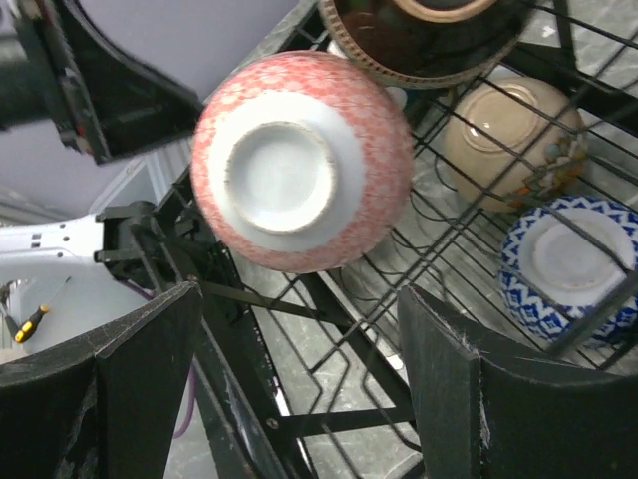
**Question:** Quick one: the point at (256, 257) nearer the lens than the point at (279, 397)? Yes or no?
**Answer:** Yes

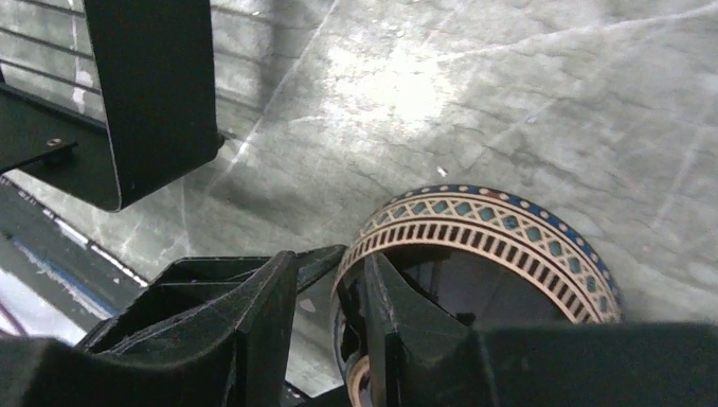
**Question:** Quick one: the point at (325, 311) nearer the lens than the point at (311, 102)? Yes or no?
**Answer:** No

